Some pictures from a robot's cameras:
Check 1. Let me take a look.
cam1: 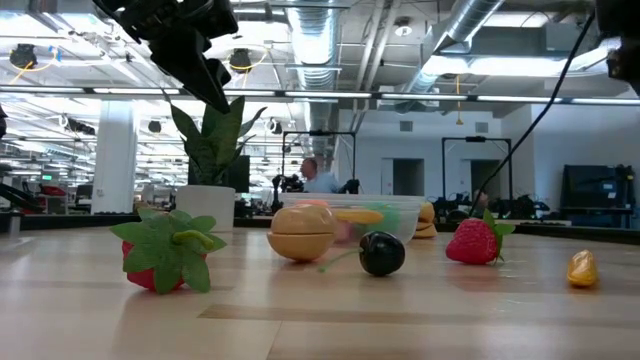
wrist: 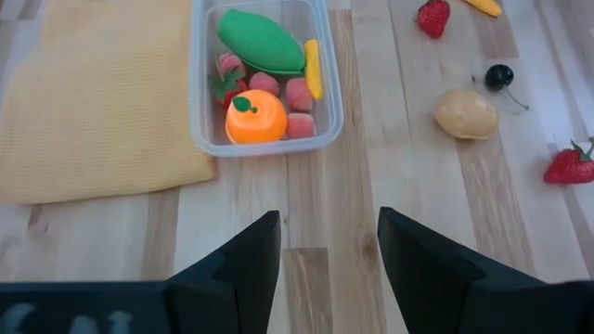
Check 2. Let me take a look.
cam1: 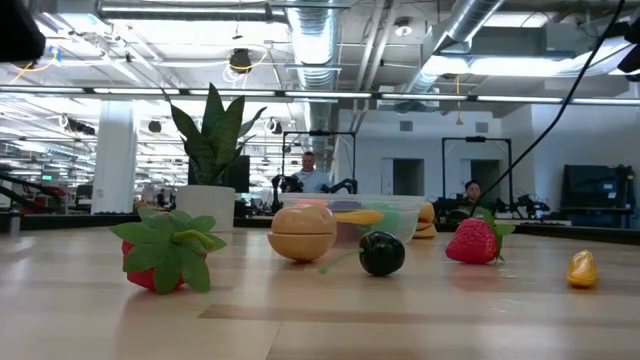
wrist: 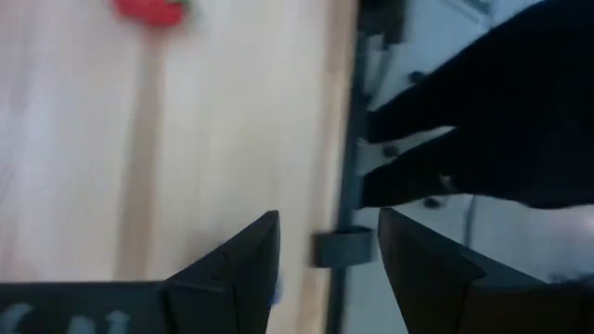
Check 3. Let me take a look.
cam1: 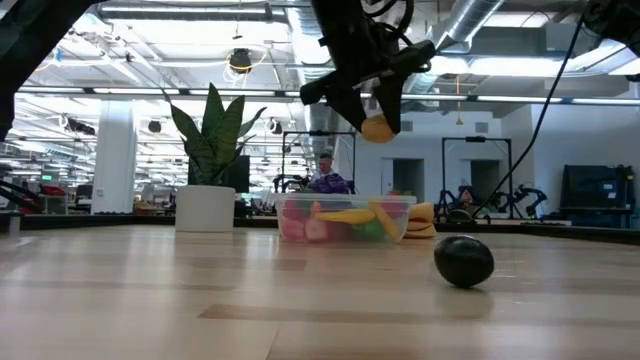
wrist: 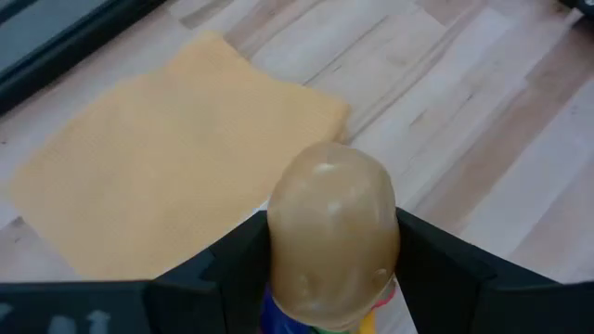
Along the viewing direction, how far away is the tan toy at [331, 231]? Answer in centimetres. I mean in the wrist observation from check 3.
8 cm
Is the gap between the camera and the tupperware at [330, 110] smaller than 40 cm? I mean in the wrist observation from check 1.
yep
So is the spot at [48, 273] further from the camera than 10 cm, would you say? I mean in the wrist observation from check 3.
yep
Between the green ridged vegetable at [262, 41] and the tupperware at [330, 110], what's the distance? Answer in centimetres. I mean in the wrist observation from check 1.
10 cm
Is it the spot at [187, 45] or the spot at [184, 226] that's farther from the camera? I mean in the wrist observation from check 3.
the spot at [187, 45]
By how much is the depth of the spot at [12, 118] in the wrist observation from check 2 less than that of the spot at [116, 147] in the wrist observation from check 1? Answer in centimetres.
12 cm
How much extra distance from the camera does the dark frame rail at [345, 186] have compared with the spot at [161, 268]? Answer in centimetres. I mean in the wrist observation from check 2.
6 cm
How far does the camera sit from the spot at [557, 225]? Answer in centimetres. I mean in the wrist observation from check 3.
25 cm
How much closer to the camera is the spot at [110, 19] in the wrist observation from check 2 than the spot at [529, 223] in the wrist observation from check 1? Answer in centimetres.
11 cm
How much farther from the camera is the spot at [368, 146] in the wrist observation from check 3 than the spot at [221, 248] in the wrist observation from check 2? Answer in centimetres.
19 cm
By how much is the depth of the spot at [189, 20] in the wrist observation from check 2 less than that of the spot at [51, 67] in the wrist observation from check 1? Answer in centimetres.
10 cm
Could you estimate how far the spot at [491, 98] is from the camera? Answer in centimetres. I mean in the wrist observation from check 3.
28 cm
